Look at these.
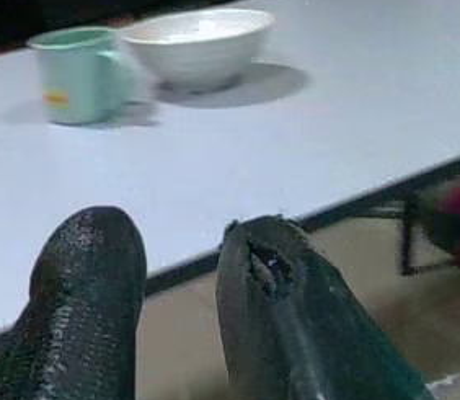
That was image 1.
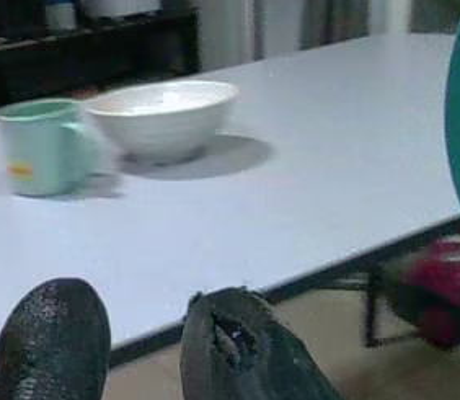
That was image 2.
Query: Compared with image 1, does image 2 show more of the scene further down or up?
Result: up
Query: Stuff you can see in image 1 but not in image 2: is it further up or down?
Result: down
